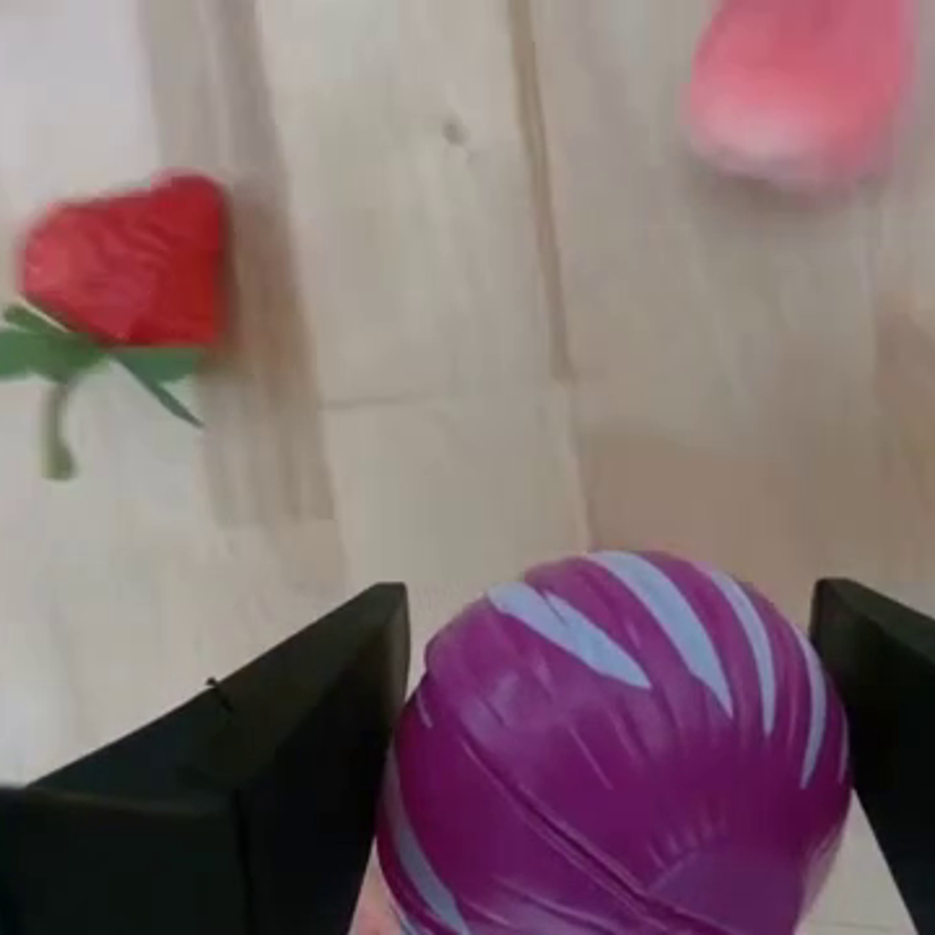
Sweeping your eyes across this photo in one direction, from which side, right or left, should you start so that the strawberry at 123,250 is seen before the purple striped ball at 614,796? Left
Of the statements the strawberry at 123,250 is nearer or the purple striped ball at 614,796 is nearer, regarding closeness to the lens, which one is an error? The strawberry is nearer
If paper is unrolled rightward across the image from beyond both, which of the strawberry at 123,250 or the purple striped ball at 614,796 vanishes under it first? The strawberry
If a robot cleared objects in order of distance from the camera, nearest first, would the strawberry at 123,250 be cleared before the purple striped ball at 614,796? No
